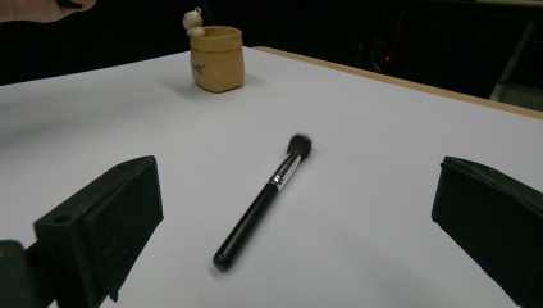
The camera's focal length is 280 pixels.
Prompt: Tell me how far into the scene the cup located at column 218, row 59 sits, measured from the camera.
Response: 37.6 cm

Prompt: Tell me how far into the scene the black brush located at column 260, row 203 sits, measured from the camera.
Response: 19.4 cm

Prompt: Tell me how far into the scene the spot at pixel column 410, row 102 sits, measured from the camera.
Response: 36.9 cm

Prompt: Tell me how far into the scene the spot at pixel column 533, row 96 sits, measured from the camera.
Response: 127.1 cm

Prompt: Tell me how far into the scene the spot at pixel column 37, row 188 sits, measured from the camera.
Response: 22.6 cm

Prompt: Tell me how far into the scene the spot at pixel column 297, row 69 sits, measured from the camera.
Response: 48.2 cm

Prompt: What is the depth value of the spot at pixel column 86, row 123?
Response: 31.8 cm

